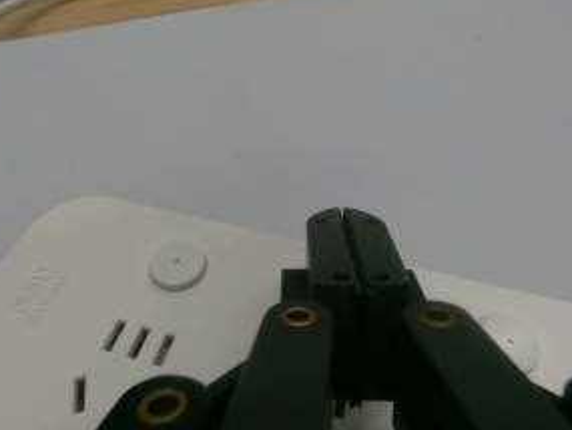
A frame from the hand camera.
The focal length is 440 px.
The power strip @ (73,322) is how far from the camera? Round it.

Roughly 10 cm from the viewpoint.

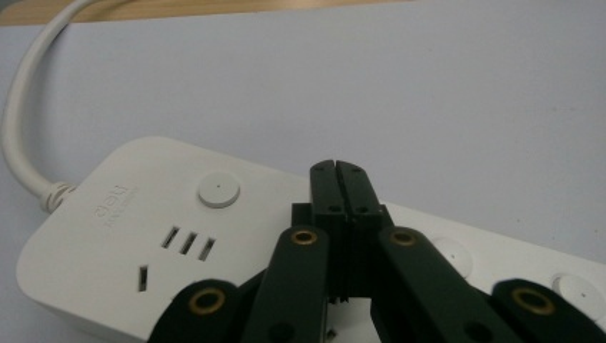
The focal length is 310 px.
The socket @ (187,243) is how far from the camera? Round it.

Roughly 10 cm from the viewpoint.

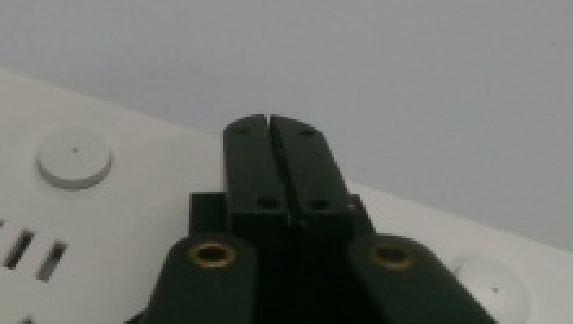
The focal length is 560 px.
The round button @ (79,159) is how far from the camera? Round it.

Roughly 11 cm from the viewpoint.

